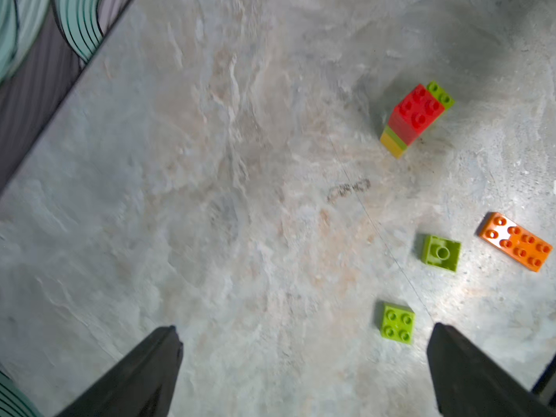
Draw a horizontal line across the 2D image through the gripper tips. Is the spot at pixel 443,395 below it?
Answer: Yes.
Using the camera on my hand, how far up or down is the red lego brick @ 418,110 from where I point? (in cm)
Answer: Up: 3.9 cm.
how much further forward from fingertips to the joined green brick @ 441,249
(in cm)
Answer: 17.5 cm.
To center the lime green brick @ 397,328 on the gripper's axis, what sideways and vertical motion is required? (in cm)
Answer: Right: 10.7 cm, then down: 17.7 cm.
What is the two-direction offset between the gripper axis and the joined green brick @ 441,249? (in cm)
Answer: Right: 15.8 cm, then down: 10.6 cm.
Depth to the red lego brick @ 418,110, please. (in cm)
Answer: 23.5 cm.
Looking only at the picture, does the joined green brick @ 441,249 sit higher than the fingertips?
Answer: Yes.
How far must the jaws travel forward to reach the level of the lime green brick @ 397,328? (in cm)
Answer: 13.6 cm.
